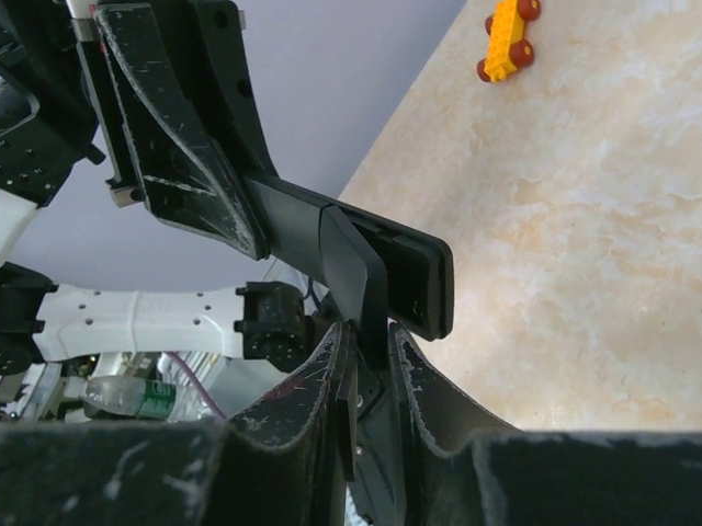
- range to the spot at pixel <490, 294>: 0.45 metres.
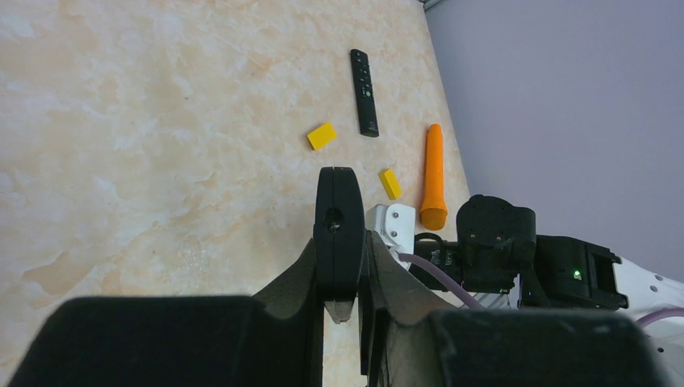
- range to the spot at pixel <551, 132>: 0.76 metres.
